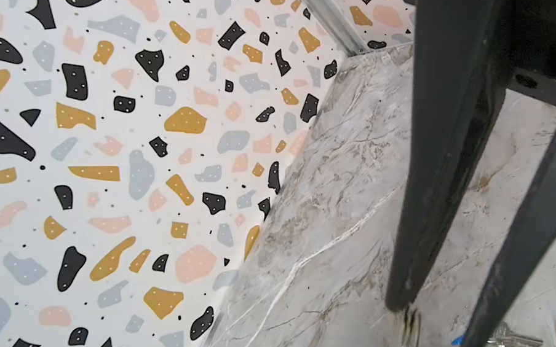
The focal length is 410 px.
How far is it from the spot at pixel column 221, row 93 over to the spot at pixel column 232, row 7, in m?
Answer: Roughly 0.141 m.
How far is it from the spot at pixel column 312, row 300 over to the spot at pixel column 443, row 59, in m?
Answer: Roughly 0.516 m.
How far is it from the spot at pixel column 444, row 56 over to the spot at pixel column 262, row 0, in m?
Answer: Roughly 0.737 m.
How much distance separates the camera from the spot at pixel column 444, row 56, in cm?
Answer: Roughly 8.4 cm.
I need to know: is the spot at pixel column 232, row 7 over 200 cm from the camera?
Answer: No.
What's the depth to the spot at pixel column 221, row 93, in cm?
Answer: Roughly 73.2 cm.
